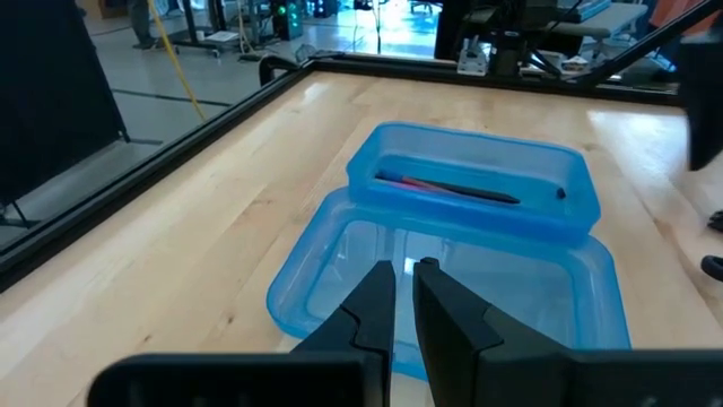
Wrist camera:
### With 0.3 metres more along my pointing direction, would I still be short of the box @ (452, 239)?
no

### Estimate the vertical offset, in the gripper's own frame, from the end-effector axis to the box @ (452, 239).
The gripper should go 0.074 metres down.

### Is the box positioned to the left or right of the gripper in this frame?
Should be right.

